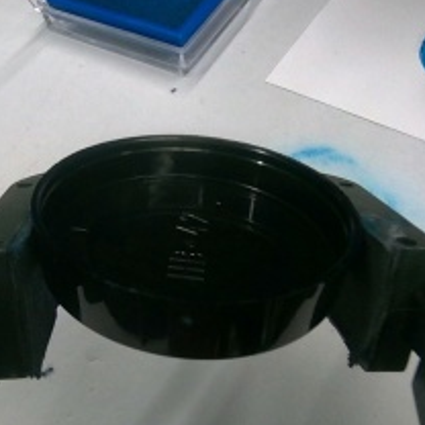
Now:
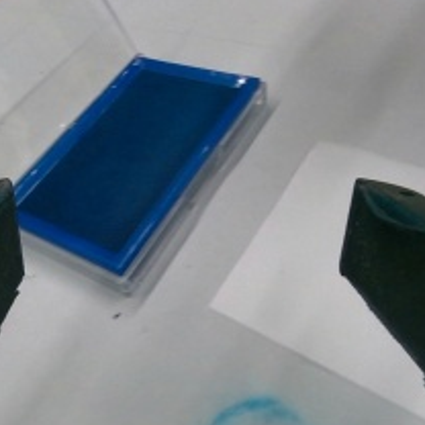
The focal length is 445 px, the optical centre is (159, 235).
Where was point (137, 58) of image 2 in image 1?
out of view
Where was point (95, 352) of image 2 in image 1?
[153, 118]
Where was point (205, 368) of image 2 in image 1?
[262, 127]
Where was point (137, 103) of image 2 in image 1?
out of view
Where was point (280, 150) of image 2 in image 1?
out of view
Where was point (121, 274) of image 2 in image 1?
[182, 46]
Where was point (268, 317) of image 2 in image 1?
[322, 87]
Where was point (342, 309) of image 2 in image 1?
[393, 79]
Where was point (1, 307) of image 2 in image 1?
on the gripper
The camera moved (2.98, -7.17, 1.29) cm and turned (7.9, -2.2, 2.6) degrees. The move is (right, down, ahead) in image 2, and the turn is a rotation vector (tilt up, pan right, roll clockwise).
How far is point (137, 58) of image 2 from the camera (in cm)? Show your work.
Match in image 1: out of view, so can't triangulate
Depth ~ 27.1 cm
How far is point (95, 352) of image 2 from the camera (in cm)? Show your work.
Match in image 1: (153, 118)
Lens distortion: small
Without the rotation = (153, 118) rotated by (-7.9, 2.2, -2.6) degrees = (166, 182)
Parallax in y = 182 - 352 = -170 px
Pixels from centre = 182 - 235 = -53 px
Depth = (focal length * move down - pixels from centre * move ahead) / parallax = (445 * (-7.17) - (-53) * 1.29) / (-170) = (-3190.65 - (-68.37)) / (-170) = -3122.28 / (-170) = 18.4 cm
